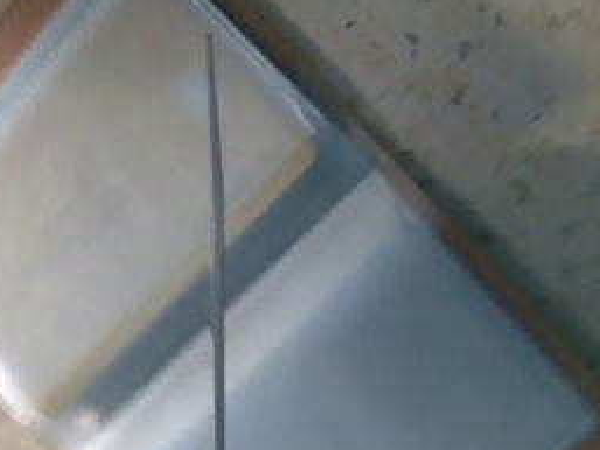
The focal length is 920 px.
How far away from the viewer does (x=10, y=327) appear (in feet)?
0.645

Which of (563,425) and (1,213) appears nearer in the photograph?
(563,425)

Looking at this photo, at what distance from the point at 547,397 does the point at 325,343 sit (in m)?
0.042

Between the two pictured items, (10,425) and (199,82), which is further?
(10,425)

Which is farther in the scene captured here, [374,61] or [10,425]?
[10,425]

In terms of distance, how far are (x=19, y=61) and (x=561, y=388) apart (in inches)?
5.11

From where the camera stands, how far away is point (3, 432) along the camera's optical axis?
8.37 inches

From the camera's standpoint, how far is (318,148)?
17.7cm

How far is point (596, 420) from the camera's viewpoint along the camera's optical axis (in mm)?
168

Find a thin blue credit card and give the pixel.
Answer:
[213,283]

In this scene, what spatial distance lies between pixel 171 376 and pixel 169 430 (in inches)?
0.44

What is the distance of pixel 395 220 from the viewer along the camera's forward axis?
17.4 cm

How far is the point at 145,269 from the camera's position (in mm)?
187

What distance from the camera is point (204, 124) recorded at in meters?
0.182

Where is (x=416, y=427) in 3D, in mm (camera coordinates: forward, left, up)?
(175, -22, -39)

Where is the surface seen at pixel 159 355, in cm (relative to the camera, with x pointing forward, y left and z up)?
(18.9, 2.9, -2.7)

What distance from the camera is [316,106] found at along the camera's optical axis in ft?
0.586
